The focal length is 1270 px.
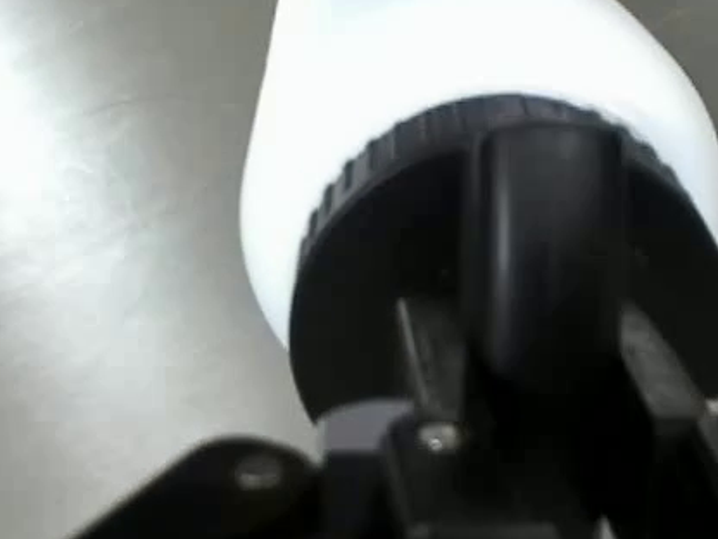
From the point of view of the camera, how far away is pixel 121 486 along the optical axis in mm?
499

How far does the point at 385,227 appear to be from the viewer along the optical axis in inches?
7.31

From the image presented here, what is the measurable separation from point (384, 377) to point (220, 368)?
292 millimetres

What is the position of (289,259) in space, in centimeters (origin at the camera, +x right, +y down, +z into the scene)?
(-1.2, -0.2, 21.6)

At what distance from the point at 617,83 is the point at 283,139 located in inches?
2.32

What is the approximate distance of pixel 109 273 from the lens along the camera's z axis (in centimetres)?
45.8

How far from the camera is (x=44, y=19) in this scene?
41.5cm

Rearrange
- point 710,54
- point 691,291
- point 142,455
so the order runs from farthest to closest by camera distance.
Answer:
point 142,455 → point 710,54 → point 691,291

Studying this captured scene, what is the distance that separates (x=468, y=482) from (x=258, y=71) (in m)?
0.319

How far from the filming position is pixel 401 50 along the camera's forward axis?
21.2 centimetres

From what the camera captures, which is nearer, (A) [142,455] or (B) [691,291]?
(B) [691,291]

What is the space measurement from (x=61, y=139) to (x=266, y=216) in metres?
0.226

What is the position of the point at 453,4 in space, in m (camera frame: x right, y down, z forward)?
(0.016, -0.046, 0.218)

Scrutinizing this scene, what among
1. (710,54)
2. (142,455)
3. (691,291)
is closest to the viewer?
(691,291)

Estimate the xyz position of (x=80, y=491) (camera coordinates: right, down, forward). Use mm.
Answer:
(-111, 88, 500)

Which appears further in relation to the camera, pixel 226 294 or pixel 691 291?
pixel 226 294

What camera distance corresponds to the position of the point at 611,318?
15.3cm

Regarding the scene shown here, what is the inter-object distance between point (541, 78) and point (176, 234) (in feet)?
0.874

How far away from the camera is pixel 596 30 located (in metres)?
0.214

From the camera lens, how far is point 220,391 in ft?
1.576

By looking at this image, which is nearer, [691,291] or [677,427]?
[677,427]

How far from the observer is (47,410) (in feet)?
1.586

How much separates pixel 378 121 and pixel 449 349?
0.060 metres
